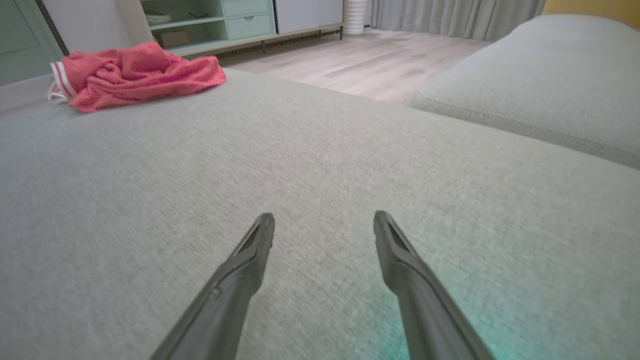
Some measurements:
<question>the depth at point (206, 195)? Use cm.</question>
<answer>Maybe 15.9 cm.</answer>
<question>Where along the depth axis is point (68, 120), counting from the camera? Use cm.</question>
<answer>Somewhere near 28.5 cm.</answer>
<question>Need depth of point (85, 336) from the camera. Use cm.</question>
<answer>About 10.1 cm.</answer>
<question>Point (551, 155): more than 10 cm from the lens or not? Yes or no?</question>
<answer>Yes</answer>
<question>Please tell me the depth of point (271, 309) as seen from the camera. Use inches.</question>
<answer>Its depth is about 4.0 in.</answer>
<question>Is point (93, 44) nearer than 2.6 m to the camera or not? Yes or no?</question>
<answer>Yes</answer>
